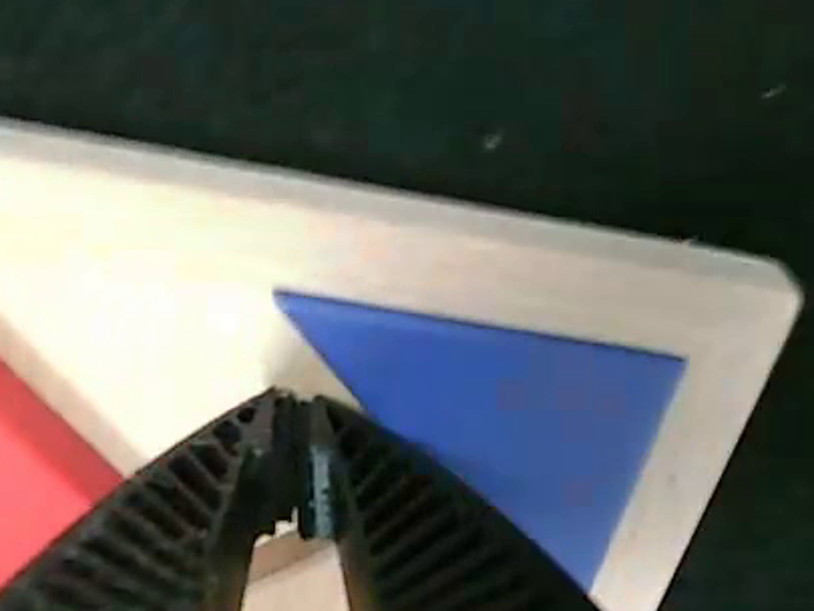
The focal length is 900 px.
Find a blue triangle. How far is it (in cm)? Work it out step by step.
Pixel: (509, 415)
Edges: (298, 329), (637, 476)
Size in pixels = √((637 - 298)² + (476 - 329)²) = 369 px
Real size ≈ 5.0 cm
Depth = focal length × real size / size in pixels = 900 × 5.0 / 369 = 12.2 cm
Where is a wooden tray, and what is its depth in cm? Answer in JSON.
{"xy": [330, 216], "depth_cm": 10.7}
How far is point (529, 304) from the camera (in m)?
0.111
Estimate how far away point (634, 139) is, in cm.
10.5
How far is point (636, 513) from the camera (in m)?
0.127
